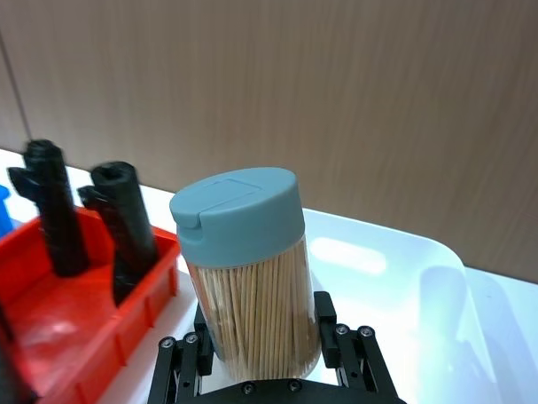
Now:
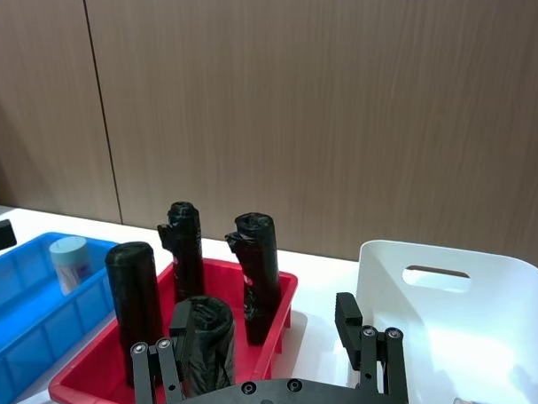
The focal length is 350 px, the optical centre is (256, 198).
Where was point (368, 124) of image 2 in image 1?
[300, 57]
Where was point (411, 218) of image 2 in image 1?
[344, 177]
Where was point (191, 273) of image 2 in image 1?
[60, 224]
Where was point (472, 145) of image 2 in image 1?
[421, 94]
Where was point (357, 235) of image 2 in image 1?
hidden
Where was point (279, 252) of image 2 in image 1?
hidden
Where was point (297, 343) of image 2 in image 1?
[179, 312]
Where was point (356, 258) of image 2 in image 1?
hidden
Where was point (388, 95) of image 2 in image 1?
[326, 19]
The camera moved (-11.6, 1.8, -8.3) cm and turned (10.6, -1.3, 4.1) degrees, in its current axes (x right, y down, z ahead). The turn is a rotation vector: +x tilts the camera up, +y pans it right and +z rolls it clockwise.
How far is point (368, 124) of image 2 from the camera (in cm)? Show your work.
Same point in image 1: (300, 57)
Lens distortion: small
Without the rotation = (300, 57) rotated by (-10.6, 1.3, -4.1) degrees = (298, 125)
Disparity in x = 298 - 368 = -70 px
Pixels from centre = 298 - 256 = 42 px
Depth = (focal length × move right - pixels from centre × move ahead) / disparity = (350 × (-11.6) - 42 × (-8.3)) / (-70) = (-4060 - (-348.6)) / (-70) = -3711.4 / (-70) = 53.0 cm
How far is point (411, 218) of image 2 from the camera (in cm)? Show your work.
Same point in image 1: (344, 177)
Lens distortion: small
Without the rotation = (344, 177) rotated by (-10.6, 1.3, -4.1) degrees = (354, 235)
Disparity in x = 354 - 411 = -57 px
Pixels from centre = 354 - 256 = 98 px
Depth = (focal length × move right - pixels from centre × move ahead) / disparity = (350 × (-11.6) - 98 × (-8.3)) / (-57) = (-4060 - (-813.4)) / (-57) = -3246.6 / (-57) = 57.0 cm
